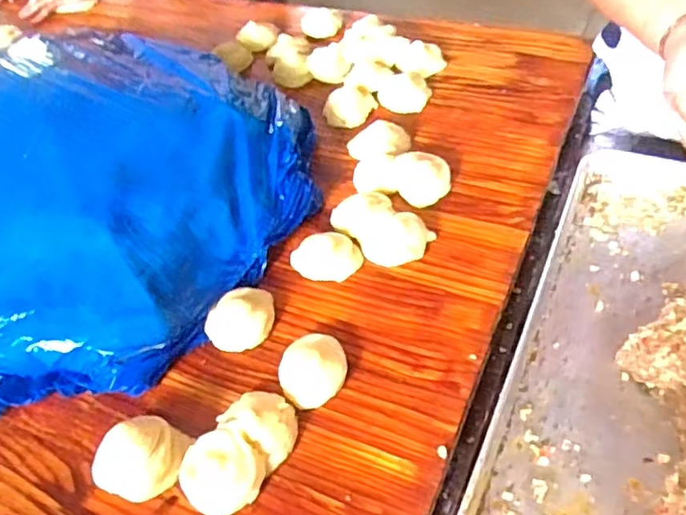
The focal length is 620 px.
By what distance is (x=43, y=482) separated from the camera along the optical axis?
0.677m

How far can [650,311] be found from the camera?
2.426ft

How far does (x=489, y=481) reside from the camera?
0.621m

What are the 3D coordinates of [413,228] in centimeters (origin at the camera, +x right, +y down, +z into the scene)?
(9.0, -3.8, 80.0)

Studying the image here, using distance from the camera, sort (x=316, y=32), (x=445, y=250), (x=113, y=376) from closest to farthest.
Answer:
(x=113, y=376) → (x=445, y=250) → (x=316, y=32)

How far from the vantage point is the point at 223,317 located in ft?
2.450

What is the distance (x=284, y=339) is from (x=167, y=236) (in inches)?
7.61

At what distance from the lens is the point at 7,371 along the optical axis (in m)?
0.732

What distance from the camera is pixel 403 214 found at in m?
0.813

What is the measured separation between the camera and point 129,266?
28.99 inches

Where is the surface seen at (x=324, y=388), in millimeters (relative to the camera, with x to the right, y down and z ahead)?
(-20, 143, 684)

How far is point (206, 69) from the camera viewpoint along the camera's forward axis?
0.979 meters

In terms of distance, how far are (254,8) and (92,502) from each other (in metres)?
1.049

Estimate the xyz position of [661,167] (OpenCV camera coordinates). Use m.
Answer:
(0.430, -0.121, 0.844)

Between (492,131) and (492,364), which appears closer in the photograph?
(492,364)

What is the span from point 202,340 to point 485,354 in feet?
1.095

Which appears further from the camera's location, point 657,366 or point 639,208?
point 639,208

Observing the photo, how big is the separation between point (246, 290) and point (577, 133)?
1.846ft

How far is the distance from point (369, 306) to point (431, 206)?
0.611ft

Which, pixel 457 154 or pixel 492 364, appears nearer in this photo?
pixel 492 364

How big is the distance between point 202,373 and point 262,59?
67.8 centimetres

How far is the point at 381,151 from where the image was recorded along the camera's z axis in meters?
0.907

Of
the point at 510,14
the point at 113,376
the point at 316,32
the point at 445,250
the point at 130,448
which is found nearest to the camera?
the point at 130,448
